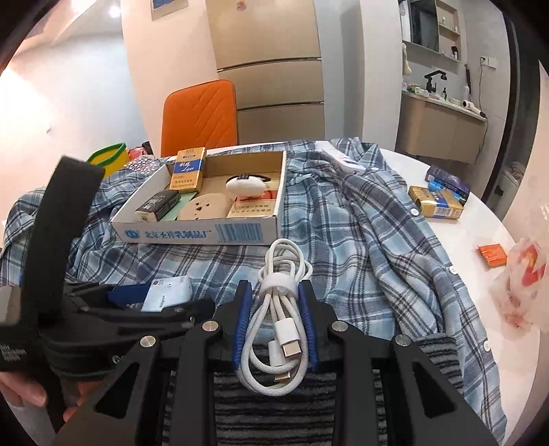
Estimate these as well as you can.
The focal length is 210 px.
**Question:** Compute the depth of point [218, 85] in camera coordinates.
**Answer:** Around 54.0 cm

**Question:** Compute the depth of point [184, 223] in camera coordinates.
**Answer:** Around 21.7 cm

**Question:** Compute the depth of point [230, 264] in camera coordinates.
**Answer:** Around 22.4 cm

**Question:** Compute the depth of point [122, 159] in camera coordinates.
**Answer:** Around 41.8 cm

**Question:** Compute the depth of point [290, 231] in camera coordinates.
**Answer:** Around 25.0 cm

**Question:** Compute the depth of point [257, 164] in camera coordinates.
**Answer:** Around 35.5 cm

